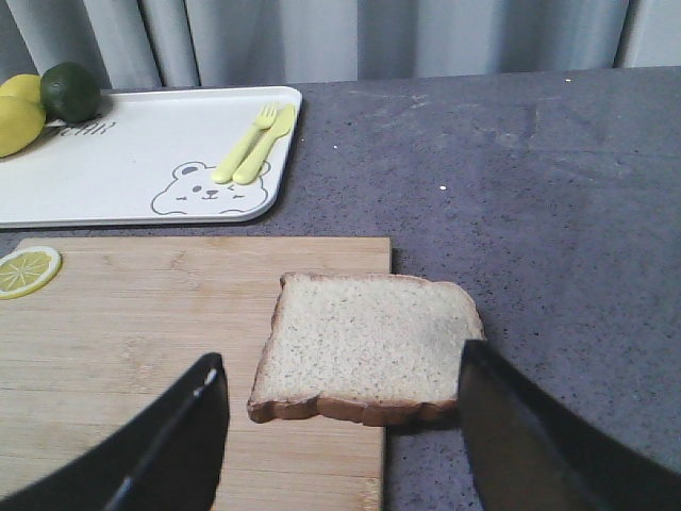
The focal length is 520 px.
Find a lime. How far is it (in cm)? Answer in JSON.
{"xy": [69, 89], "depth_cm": 62.0}
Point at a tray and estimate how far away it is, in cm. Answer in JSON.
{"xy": [133, 165], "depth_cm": 57.3}
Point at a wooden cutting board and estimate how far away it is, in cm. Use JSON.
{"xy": [133, 308], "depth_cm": 39.2}
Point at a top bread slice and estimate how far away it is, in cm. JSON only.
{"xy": [363, 348], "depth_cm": 32.6}
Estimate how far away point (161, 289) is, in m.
0.405
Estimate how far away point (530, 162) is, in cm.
51.9
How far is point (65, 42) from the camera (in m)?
0.727
